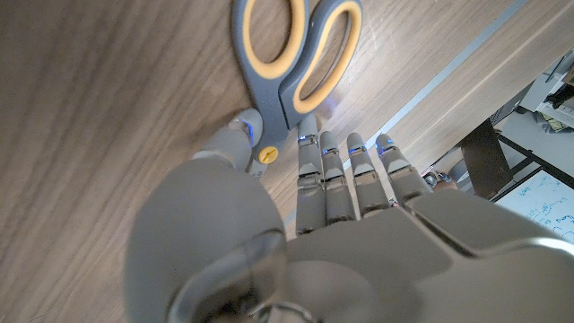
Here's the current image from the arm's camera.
Q: Camera-to-wooden table @ 99,99 range, in millimetres? Return JSON.
A: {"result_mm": 99}
Q: Camera-to-point at 87,144 range, in millimetres? Return JSON.
A: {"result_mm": 110}
Q: Camera-to-point at 520,130 range, in millimetres? Return JSON.
A: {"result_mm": 1666}
Q: Camera-to-point at 484,36 range, in millimetres? Return JSON.
A: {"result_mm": 212}
Q: Camera-to-point at 476,109 range, in millimetres? Return JSON.
A: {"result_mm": 343}
Q: Camera-to-point at 364,89 range, in millimetres? Return JSON.
A: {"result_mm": 182}
Q: I'm trying to figure out if the point at 108,251 or the point at 69,50 is closer to the camera. Which? Return JSON.
A: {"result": "point at 69,50"}
Q: Measure the straight-line distance from the wooden table @ 99,99 to the point at 69,50. (Unit: millimetres) Return JSON.
A: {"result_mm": 21}
